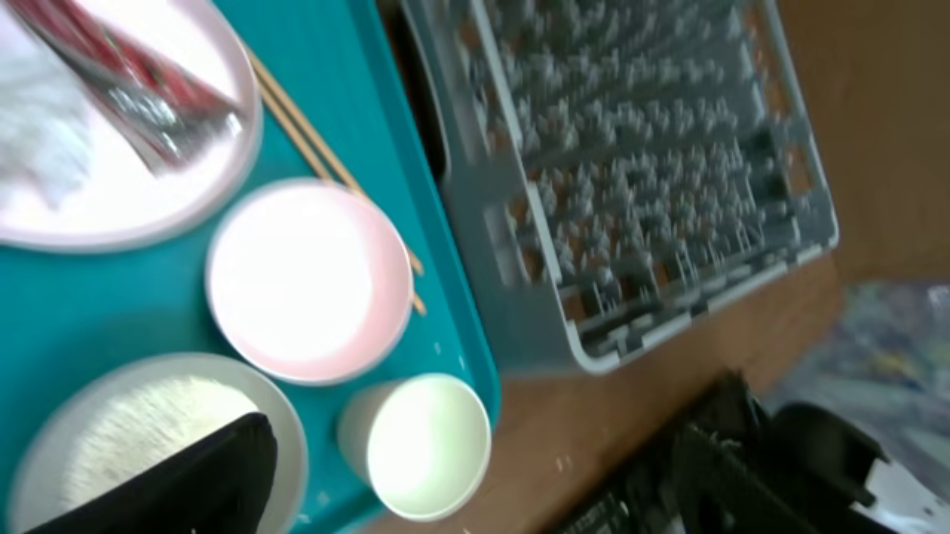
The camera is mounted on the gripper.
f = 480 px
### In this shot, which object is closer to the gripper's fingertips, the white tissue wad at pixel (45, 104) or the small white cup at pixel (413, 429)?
the small white cup

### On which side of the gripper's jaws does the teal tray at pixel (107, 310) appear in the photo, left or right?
left

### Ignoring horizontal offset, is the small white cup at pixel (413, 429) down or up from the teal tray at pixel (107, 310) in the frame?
down

